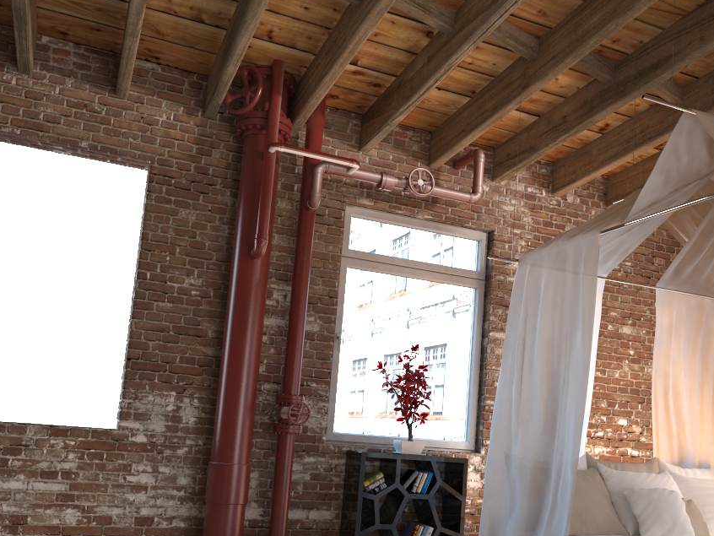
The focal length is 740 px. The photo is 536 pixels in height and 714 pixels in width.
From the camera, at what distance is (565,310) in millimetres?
4041

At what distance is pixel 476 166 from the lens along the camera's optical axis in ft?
18.6

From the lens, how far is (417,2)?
4.33 m

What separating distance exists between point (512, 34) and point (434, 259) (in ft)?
6.37

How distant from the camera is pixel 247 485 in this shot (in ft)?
15.6

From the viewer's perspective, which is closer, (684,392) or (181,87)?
(684,392)

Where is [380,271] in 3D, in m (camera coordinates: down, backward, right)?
(0.03, -5.75, 0.18)

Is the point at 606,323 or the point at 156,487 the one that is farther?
the point at 606,323

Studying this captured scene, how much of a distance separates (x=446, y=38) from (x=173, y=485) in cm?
330

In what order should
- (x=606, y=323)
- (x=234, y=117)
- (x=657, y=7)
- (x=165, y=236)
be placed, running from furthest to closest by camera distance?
(x=606, y=323) → (x=234, y=117) → (x=165, y=236) → (x=657, y=7)

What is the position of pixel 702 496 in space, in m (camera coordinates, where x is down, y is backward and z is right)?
(1.43, -4.48, 2.17)

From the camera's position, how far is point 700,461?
15.9 ft

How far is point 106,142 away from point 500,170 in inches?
117

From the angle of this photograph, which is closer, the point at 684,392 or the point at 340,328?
the point at 684,392

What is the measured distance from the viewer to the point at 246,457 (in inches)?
188

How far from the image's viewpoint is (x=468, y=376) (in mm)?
5881

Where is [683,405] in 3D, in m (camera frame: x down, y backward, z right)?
(0.91, -4.83, 2.18)

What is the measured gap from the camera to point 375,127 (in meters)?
5.49

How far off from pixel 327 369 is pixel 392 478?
909 millimetres

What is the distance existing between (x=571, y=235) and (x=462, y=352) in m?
1.97

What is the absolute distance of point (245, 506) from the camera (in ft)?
15.6

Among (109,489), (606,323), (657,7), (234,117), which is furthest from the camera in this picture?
(606,323)

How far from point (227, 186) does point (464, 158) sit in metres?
1.85
